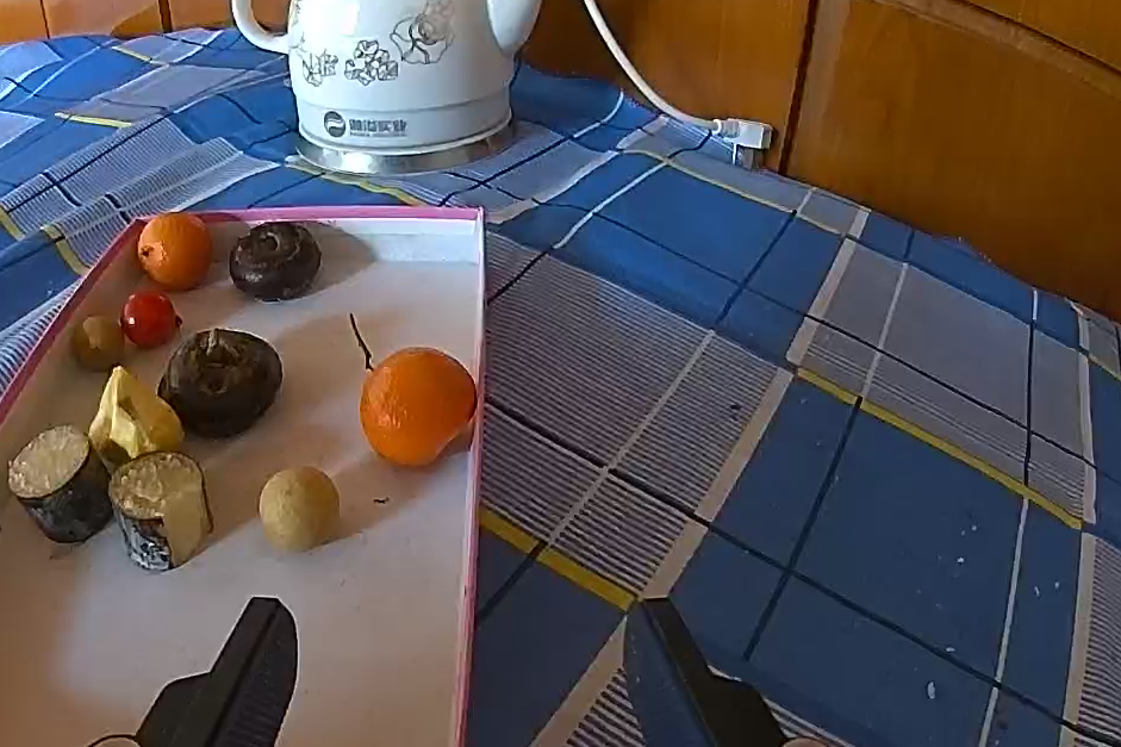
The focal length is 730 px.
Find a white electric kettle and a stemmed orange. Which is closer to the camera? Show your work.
White electric kettle: at (398, 38), depth ≈ 38.8 cm
Stemmed orange: at (418, 404), depth ≈ 24.3 cm
Comparison: 24.3 < 38.8
Closer: stemmed orange
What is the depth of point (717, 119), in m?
0.46
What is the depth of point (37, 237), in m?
0.38
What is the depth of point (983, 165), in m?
0.39
